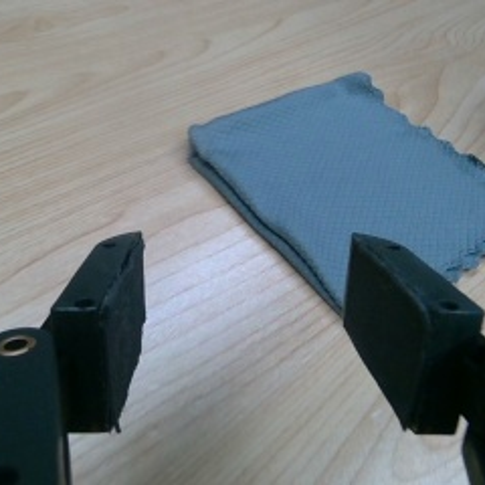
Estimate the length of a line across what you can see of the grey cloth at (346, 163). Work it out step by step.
Physical span ≈ 12.2 cm
Opposite edges: (281, 98), (458, 275)
Apparent span = √((458 − 281)² + (275 − 98)²) = 250 px
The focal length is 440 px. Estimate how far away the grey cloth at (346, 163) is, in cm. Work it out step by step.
Distance = focal length × physical span / apparent span = 440 × 12.2 / 250 = 21.5 cm
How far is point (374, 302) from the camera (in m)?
0.087
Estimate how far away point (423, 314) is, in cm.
7.1
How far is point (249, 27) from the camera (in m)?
0.289
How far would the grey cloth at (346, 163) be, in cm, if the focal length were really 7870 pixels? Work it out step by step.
Distance = focal length × physical span / apparent span = 7870 × 12.2 / 250 = 384.1 cm
